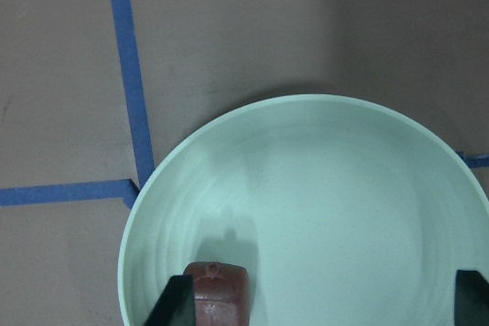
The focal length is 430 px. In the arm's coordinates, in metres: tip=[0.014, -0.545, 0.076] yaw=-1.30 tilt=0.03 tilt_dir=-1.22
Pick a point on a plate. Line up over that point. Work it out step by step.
Plate: at (352, 215)
Spot straight below the gripper: (307, 219)
Error right in the image ≈ 0.025 m
Error up in the image ≈ 0.003 m
Image right, in the arm's axes = (cos(yaw), sin(yaw)) = (cos(-1.30), sin(-1.30)) = (0.267, -0.964)
Image up, in the arm's axes = (-sin(yaw), cos(yaw)) = (0.964, 0.267)
Move = error right · image right + error up · image up = 0.025 · (0.267, -0.964) + 0.003 · (0.964, 0.267) = (0.010, -0.023) m
New position = tip + move = (0.014, -0.545) + (0.010, -0.023) = (0.024, -0.568) m
Length of the move = √(0.010² + (-0.023)²) = 0.025 m
Lined up before the move (within 0.02 m)? 0.025 ≥ 0.02, so no
